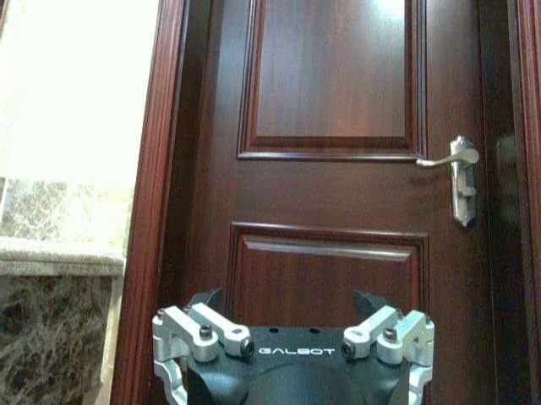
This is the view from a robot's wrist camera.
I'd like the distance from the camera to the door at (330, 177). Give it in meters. Approx. 0.654 meters
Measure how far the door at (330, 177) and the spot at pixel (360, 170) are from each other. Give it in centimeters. Approx. 6.9 centimeters
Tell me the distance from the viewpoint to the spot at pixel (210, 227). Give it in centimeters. Approx. 69.1 centimeters
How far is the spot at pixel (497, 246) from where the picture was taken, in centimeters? Approx. 53.9 centimeters
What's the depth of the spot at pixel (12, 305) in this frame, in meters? Approx. 0.407 meters
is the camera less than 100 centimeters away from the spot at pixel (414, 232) Yes
